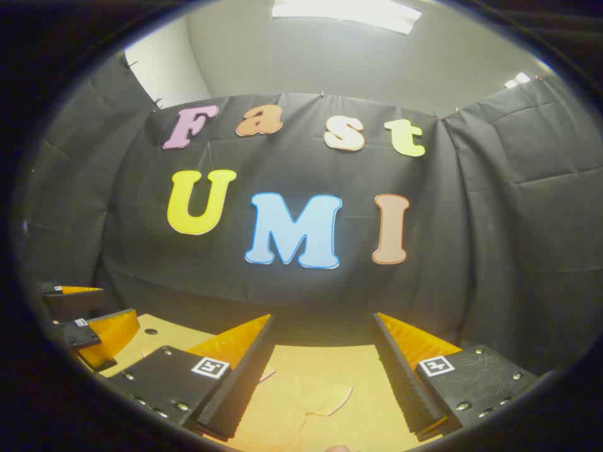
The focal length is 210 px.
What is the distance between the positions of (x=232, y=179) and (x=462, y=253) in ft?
3.195

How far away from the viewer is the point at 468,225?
61.2 cm

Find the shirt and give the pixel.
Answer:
(285,408)

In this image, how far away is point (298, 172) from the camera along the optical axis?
2.337 ft

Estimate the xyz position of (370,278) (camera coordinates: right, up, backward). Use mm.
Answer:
(247, -215, -668)

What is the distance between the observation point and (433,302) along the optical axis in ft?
2.025

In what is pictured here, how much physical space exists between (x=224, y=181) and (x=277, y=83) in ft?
3.274

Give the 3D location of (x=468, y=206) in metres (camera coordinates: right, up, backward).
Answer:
(0.688, 0.099, -0.620)

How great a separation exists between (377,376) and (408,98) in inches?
69.90

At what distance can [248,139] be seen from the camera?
735 mm

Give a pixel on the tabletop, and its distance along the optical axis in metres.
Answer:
(360, 370), 0.394 metres

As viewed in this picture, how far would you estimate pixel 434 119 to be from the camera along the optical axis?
0.725 m

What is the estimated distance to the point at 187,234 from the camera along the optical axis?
692 mm

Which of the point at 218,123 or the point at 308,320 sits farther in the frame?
the point at 218,123

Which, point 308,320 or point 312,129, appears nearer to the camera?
point 308,320

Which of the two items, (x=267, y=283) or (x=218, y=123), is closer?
(x=267, y=283)

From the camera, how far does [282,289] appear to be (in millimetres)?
673

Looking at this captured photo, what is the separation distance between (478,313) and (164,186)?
1.422m

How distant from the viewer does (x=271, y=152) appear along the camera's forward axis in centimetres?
72.7
